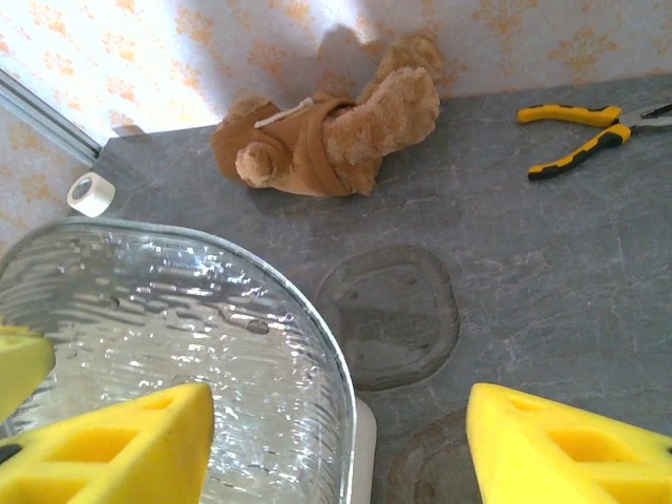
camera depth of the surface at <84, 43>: 58.4 cm.
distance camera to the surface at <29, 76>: 68.3 cm.
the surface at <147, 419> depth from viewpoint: 7.2 cm.
